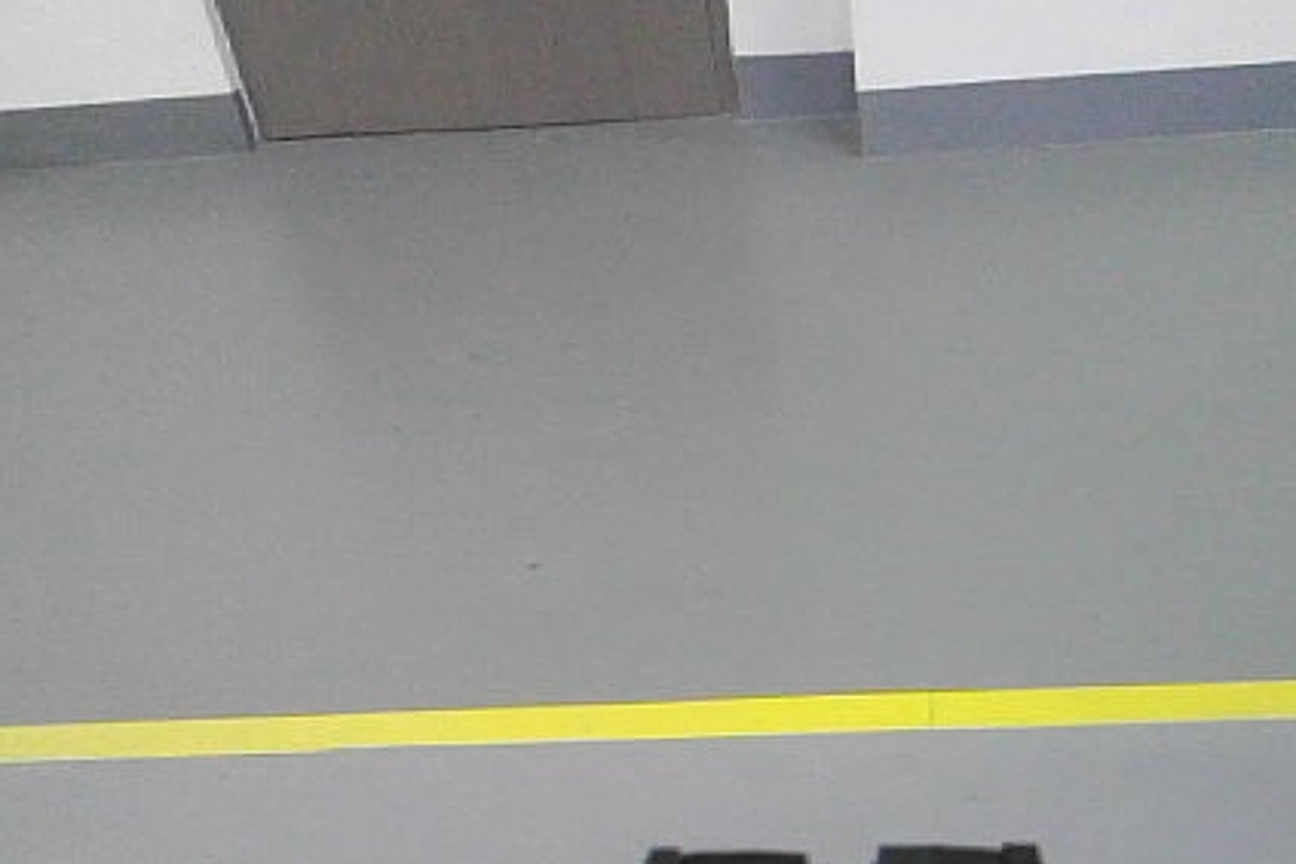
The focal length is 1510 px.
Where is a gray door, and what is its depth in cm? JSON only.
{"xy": [467, 4], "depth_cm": 274.2}
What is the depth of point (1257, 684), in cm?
143.8
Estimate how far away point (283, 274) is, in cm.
242.9
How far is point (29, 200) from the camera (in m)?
2.796
